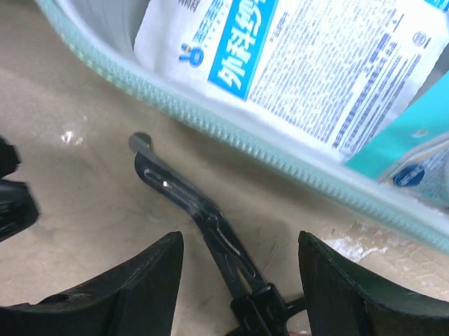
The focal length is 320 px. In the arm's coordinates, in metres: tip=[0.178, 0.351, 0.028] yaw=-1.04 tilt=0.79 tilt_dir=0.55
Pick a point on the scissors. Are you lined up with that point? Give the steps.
Scissors: at (258, 307)
Spot straight below the gripper: (240, 234)
Offset right in the picture ~ 0.009 m
Offset up in the picture ~ -0.039 m
Picture right, in the arm's axes = (cos(yaw), sin(yaw)) = (cos(-1.04), sin(-1.04)) = (0.506, -0.862)
Picture up, in the arm's axes = (-sin(yaw), cos(yaw)) = (0.862, 0.506)
Move = offset right * picture right + offset up * picture up = 0.009 * (0.506, -0.862) + (-0.039) * (0.862, 0.506) = (-0.029, -0.027) m
Goal = tip + move = (0.178, 0.351) + (-0.029, -0.027) = (0.149, 0.324) m
Length of the move = sqrt((-0.029)**2 + (-0.027)**2) = 0.040 m
Lined up (within 0.02 m)? 0.040 >= 0.02, so no
